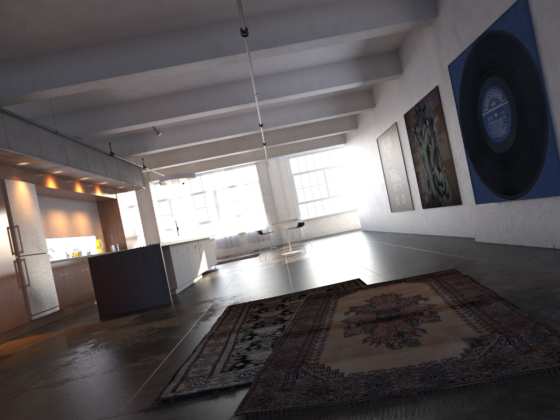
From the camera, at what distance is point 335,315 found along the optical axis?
4061 mm

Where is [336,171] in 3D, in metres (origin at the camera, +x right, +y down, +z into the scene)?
(1.62, -2.22, 21.87)

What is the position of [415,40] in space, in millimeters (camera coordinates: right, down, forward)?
(2147, -3365, 9032)

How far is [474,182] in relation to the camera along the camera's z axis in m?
7.13

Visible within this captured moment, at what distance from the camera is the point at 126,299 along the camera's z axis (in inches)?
300

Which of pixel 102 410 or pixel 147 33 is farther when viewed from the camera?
pixel 147 33

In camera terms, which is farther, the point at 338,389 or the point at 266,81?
the point at 266,81

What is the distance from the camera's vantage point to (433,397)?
82.9 inches

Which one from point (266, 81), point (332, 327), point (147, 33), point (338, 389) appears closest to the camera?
point (338, 389)

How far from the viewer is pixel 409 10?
729cm

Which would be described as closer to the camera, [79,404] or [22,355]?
[79,404]

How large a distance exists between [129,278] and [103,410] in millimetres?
5008

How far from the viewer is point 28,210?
26.6ft

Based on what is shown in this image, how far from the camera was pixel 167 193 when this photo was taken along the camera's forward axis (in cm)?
2136

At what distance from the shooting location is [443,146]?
8.70 metres

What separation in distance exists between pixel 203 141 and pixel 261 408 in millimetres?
11348

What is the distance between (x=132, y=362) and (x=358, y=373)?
7.38 feet

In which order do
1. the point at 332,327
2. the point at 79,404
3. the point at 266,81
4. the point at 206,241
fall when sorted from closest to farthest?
the point at 79,404 → the point at 332,327 → the point at 266,81 → the point at 206,241

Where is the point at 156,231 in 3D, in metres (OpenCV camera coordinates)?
(-5.47, 0.42, 18.39)

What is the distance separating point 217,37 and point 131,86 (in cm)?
273

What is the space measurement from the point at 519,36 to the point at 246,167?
55.3 ft

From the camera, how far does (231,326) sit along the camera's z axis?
456 cm

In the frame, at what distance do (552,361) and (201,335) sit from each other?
3166 millimetres
